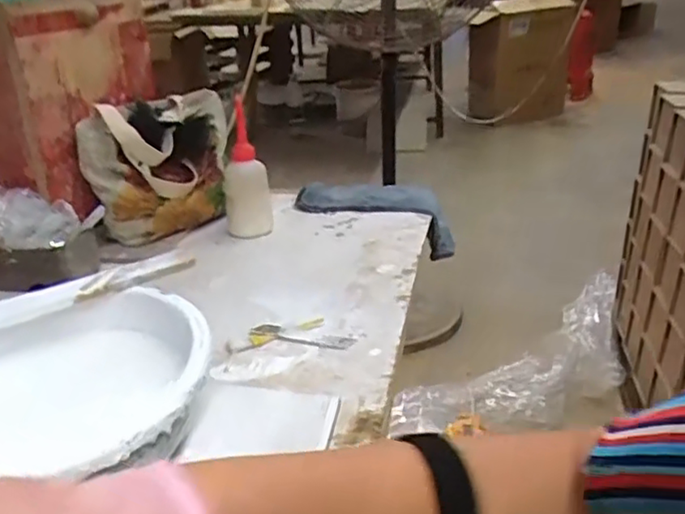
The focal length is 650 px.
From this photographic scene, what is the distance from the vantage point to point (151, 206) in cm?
83.0

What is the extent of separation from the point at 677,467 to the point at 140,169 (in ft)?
2.317

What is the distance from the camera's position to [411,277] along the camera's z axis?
2.379 feet

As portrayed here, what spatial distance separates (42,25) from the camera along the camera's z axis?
2.449 feet

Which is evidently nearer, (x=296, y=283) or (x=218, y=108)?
(x=296, y=283)

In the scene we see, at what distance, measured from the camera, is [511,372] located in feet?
5.185

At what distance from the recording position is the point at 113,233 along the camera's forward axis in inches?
33.10

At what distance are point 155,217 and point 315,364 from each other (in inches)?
13.93

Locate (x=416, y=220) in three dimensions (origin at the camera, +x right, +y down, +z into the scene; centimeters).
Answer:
(10.2, -5.0, 90.2)

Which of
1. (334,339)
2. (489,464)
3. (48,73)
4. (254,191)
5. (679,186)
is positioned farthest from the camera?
(679,186)

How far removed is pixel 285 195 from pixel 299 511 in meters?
0.772

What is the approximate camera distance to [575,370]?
5.307 feet

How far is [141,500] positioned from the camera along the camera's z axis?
242 mm

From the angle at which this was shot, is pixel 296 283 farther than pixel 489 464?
Yes

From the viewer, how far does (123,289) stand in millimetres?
547

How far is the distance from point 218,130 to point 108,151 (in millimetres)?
158

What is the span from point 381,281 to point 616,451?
1.516 ft

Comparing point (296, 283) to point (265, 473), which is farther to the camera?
point (296, 283)

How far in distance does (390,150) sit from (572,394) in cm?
71.2

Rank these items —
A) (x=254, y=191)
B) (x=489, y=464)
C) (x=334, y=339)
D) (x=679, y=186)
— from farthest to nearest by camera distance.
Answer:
(x=679, y=186)
(x=254, y=191)
(x=334, y=339)
(x=489, y=464)

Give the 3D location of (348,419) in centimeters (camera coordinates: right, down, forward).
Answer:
(0.5, 13.1, 52.5)

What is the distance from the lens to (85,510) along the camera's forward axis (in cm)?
23.2

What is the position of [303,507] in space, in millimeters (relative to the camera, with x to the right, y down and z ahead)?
(-16, 102, 265)
